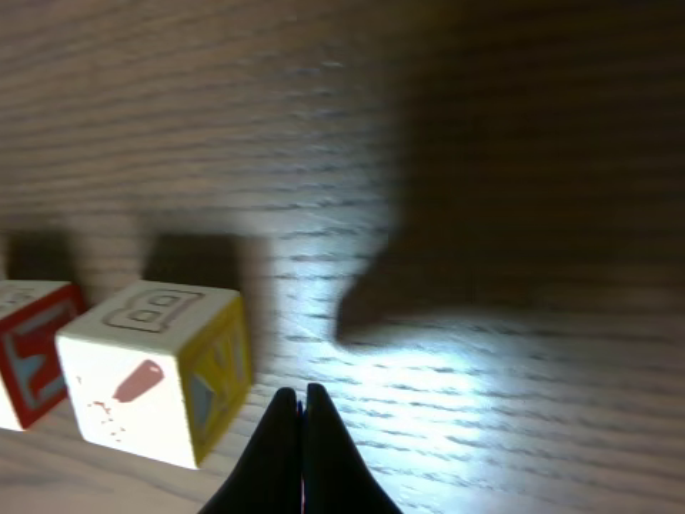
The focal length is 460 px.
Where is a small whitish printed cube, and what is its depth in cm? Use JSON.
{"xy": [151, 350], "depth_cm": 9.0}
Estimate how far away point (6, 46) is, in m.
0.111
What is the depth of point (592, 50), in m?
0.072
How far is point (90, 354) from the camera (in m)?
0.095
